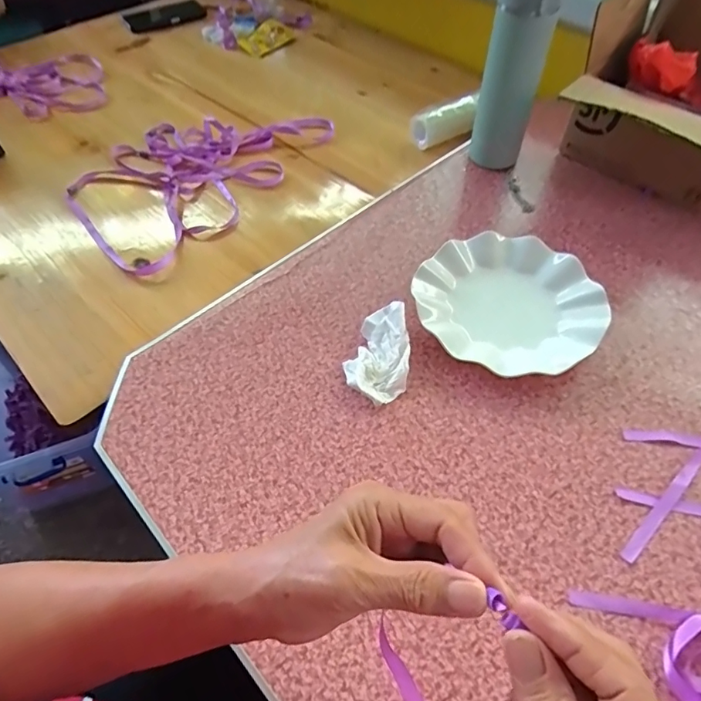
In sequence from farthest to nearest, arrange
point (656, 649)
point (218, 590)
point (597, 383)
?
1. point (597, 383)
2. point (656, 649)
3. point (218, 590)

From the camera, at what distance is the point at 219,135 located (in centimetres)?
73.8

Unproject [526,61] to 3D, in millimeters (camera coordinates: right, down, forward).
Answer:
(196, -323, 541)

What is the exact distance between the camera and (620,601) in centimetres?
34.9

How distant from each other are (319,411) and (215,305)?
17.7cm

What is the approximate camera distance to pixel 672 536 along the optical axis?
1.232ft

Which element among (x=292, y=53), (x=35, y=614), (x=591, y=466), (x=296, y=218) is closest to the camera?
(x=35, y=614)

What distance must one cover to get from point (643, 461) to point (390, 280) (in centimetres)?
29.5

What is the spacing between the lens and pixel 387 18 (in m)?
0.976

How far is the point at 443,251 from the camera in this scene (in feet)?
1.730

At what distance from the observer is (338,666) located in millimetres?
327

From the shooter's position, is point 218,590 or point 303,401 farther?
point 303,401

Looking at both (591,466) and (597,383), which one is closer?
(591,466)

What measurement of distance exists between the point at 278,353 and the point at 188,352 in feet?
0.295

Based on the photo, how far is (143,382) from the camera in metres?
0.465

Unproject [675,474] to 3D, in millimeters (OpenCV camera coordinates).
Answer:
(268, 102, 401)

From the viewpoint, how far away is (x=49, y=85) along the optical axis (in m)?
0.854

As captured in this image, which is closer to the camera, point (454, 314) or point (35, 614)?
point (35, 614)

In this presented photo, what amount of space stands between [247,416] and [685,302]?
466 mm

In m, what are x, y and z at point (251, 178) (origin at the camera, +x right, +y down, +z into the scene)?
(-0.141, -0.244, 0.687)

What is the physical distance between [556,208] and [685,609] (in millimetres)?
438

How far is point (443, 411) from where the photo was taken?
0.441 m

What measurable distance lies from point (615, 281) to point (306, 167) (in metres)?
0.442
